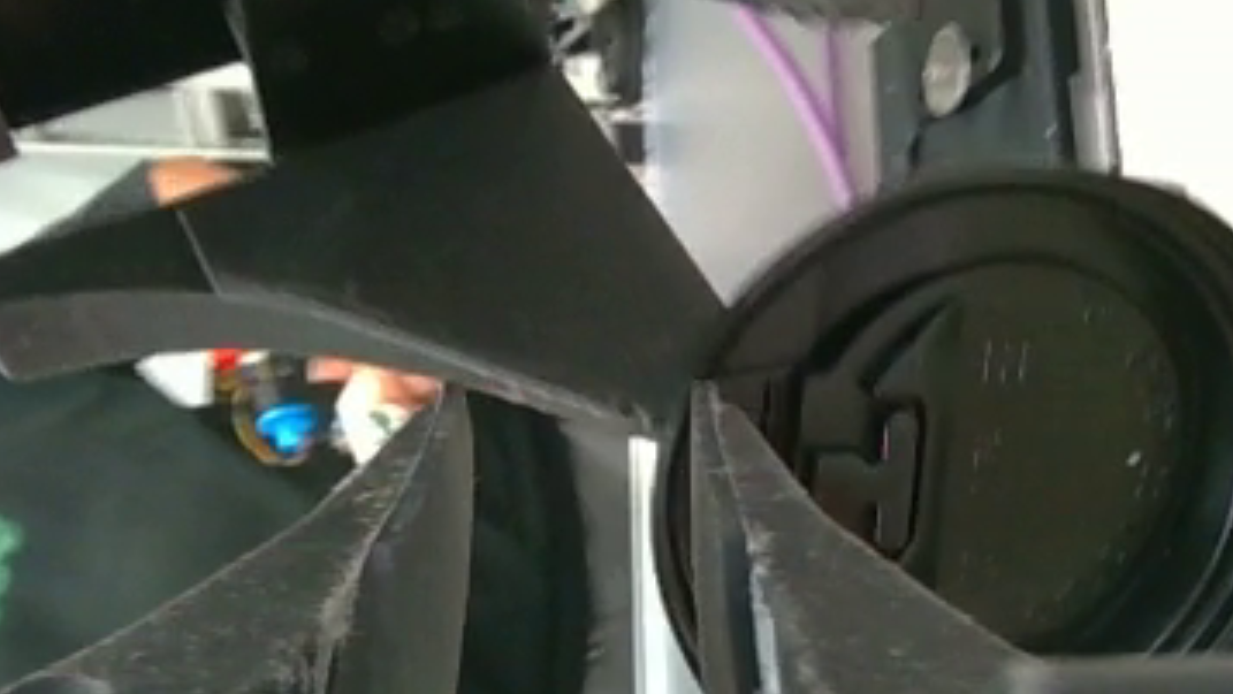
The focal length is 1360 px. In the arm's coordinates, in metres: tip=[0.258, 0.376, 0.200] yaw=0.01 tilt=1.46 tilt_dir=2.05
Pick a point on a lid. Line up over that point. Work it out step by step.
Lid: pixel (1044, 412)
Spot straight below the gripper: (1227, 430)
Error right in the picture ≈ -0.012 m
Error up in the picture ≈ 0.003 m
Picture right, in the arm's axes = (cos(yaw), sin(yaw)) = (cos(0.01), sin(0.01)) = (1.000, 0.010)
Picture up, in the arm's axes = (-sin(yaw), cos(yaw)) = (-0.010, 1.000)
Move = error right × picture right + error up × picture up = -0.012 × (1.000, 0.010) + 0.003 × (-0.010, 1.000) = (-0.012, 0.003) m
New position = tip + move = (0.258, 0.376) + (-0.012, 0.003) = (0.246, 0.379) m
Distance to move = √((-0.012)² + 0.003²) = 0.012 m
Already lined up (within 0.02 m)? 0.012 < 0.02, so yes
